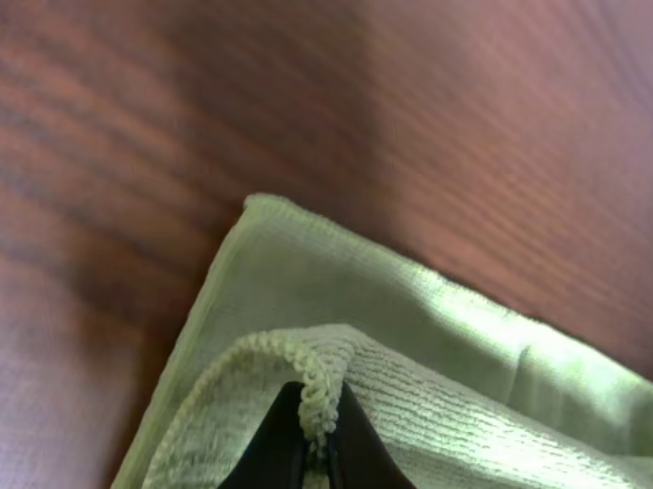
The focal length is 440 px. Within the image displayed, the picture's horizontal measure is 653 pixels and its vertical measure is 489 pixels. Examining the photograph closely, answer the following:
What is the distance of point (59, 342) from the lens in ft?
0.371

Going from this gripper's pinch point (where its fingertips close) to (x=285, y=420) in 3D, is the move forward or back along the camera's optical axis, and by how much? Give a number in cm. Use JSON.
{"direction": "back", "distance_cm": 2.1}

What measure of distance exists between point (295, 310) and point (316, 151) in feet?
0.179

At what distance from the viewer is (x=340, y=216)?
158 mm

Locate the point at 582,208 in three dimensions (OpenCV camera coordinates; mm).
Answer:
(136, -19, 240)

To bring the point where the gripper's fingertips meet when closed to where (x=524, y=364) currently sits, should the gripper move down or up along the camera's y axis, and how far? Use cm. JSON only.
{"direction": "down", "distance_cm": 2.3}

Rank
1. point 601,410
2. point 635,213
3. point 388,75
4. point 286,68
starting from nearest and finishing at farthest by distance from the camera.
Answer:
1. point 286,68
2. point 388,75
3. point 601,410
4. point 635,213

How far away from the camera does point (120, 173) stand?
0.391ft

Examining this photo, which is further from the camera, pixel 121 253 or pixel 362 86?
pixel 362 86

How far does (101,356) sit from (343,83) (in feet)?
0.385

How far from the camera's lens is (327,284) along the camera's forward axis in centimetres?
15.4

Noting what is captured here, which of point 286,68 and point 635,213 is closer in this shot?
point 286,68

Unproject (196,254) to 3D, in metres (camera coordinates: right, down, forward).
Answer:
(-0.039, 0.003, 0.131)

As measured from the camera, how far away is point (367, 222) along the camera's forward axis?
16.5cm

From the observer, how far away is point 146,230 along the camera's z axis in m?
0.123

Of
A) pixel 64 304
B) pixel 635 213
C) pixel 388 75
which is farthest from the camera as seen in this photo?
pixel 635 213

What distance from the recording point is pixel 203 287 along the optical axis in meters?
0.132

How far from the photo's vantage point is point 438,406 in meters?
0.156

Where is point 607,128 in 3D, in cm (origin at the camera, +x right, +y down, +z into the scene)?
(15.5, -6.4, 24.9)

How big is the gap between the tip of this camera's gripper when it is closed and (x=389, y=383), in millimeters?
58

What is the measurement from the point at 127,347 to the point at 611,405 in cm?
26.0

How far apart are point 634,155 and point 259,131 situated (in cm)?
23.9

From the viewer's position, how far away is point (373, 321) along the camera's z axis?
0.166 meters

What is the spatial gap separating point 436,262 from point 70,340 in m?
0.134

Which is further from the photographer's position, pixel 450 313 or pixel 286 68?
pixel 450 313

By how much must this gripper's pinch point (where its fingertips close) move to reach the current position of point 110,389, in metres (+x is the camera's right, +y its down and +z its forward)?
(-0.055, 0.007, 0.025)

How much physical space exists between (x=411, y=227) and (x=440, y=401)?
0.065 metres
